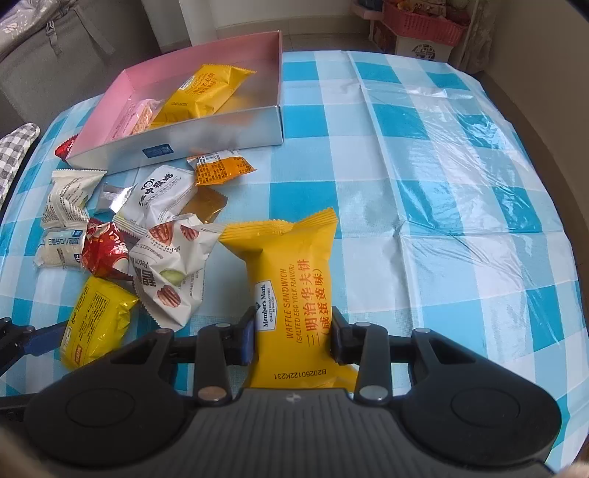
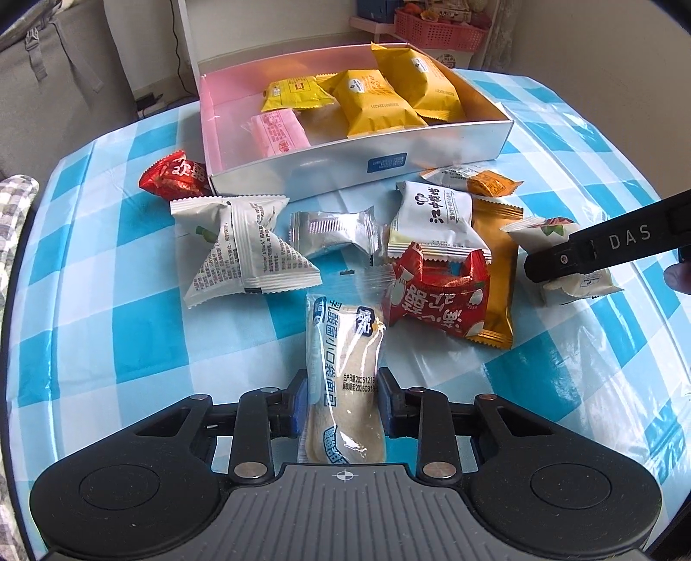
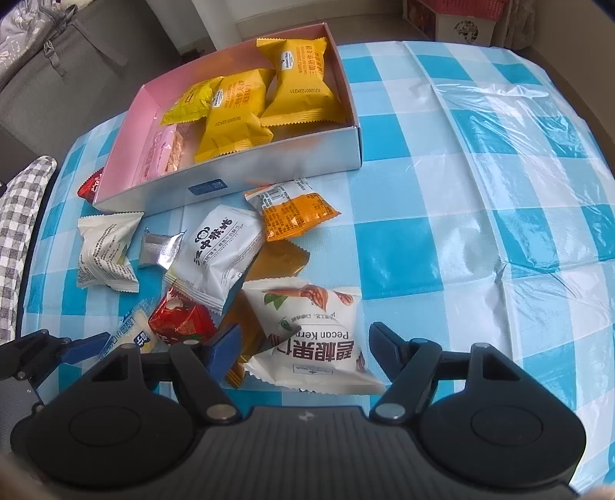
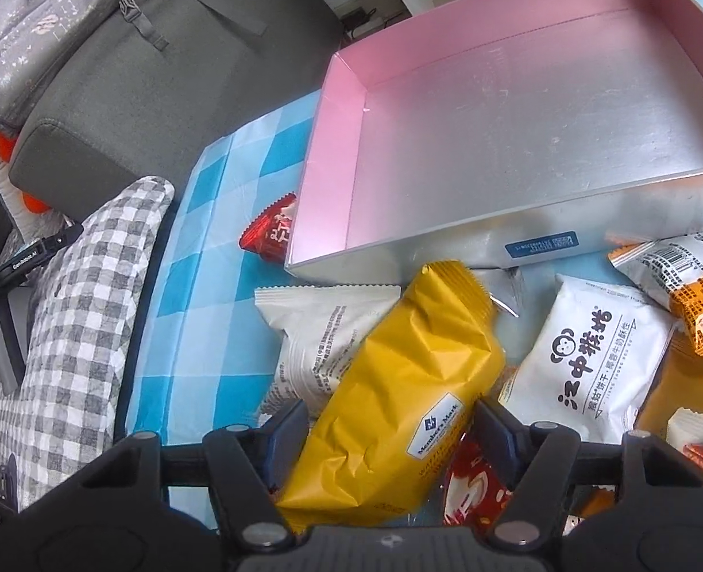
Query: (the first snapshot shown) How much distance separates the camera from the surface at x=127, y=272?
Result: 18.1 centimetres
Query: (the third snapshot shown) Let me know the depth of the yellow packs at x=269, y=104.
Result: 21.9 centimetres
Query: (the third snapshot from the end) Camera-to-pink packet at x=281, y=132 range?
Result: 22.5 centimetres
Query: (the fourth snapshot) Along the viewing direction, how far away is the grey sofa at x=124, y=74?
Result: 43.8 centimetres
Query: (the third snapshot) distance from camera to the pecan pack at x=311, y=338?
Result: 12.0 centimetres
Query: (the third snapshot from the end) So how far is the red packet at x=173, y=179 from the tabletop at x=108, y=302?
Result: 10.0 centimetres
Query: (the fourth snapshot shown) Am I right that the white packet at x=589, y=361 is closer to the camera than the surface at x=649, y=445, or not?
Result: no
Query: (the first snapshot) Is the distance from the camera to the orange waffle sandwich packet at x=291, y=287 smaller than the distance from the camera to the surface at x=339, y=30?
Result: yes
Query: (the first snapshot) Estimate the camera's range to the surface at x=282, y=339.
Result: 11.2 centimetres
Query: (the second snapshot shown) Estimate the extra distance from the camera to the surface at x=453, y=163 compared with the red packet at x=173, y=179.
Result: 5.3 centimetres
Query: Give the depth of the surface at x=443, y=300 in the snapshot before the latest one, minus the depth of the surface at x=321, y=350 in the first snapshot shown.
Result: 6.1 centimetres
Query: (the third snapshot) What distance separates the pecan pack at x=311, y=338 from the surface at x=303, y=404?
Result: 7.1 centimetres
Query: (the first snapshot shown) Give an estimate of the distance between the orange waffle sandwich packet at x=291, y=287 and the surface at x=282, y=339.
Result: 2.4 centimetres
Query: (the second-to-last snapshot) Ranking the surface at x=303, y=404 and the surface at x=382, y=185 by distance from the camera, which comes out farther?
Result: the surface at x=382, y=185
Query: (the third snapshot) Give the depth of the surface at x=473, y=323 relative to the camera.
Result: 16.2 centimetres
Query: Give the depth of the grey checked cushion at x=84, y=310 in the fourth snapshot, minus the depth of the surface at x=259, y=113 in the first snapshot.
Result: 14.2 centimetres
